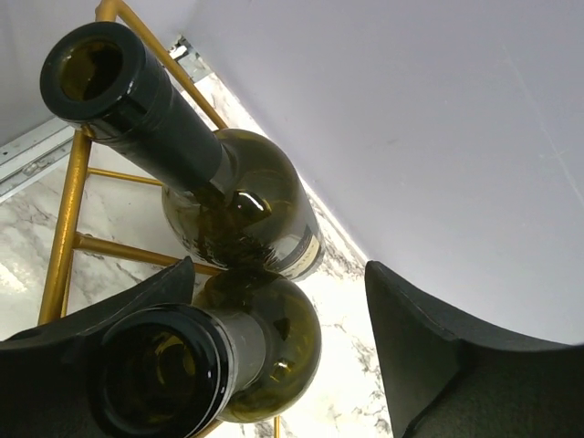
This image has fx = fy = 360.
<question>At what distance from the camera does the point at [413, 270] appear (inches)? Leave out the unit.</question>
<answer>17.2</answer>
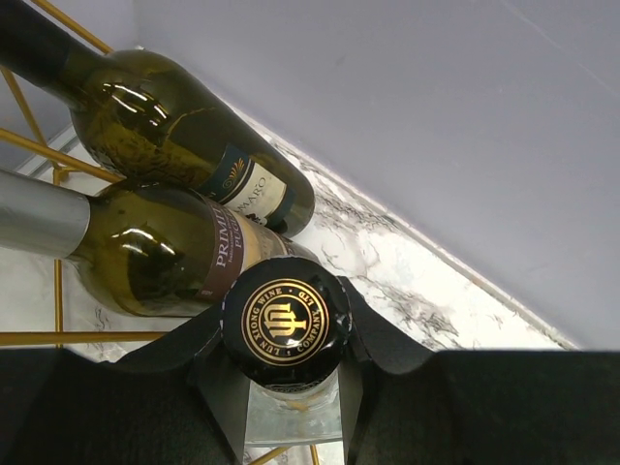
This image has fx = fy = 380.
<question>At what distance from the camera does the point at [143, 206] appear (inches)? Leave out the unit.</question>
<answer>6.9</answer>
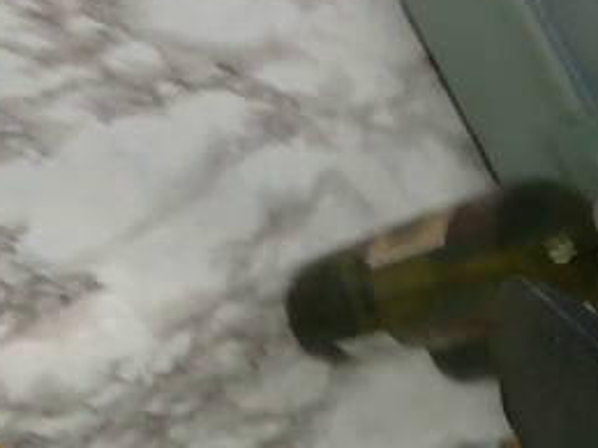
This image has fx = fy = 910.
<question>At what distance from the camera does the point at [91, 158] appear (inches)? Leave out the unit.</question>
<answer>20.9</answer>
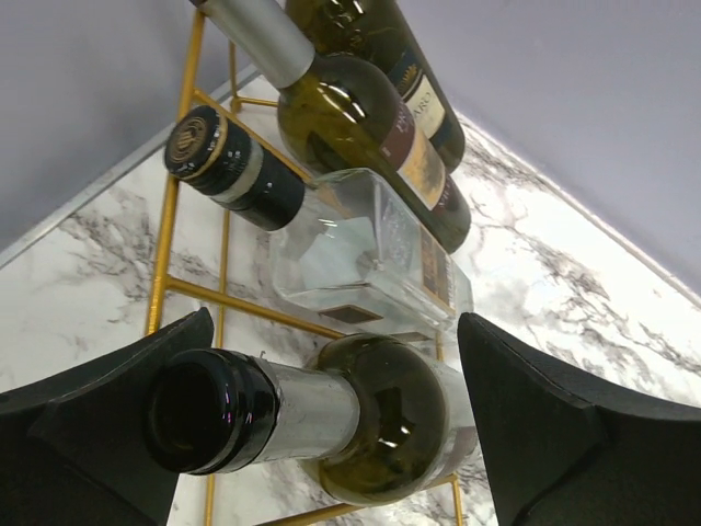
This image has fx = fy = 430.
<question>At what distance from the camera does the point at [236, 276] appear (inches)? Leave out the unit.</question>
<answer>14.4</answer>
